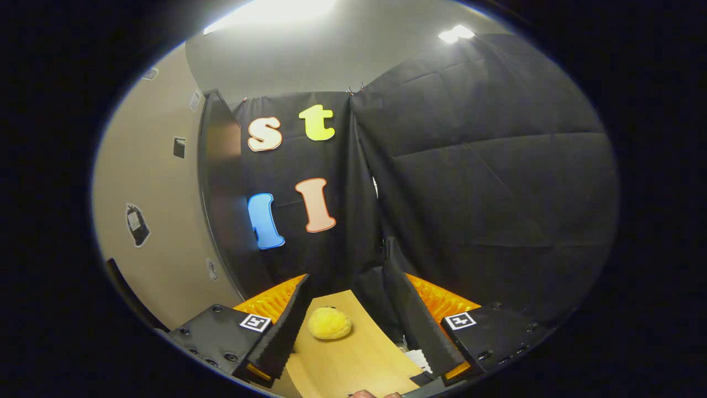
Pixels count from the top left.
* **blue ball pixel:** Blue ball not found.
